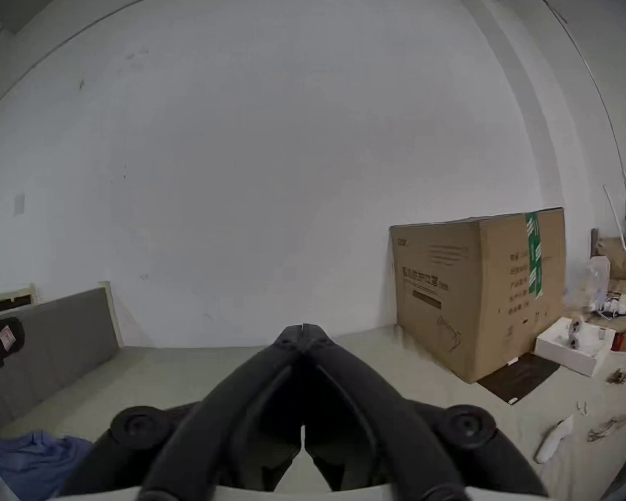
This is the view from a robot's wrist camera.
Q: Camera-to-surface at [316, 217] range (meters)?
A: 1.086 m
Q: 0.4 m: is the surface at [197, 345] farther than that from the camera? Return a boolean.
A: true
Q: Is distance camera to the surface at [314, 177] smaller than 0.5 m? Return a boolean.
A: false
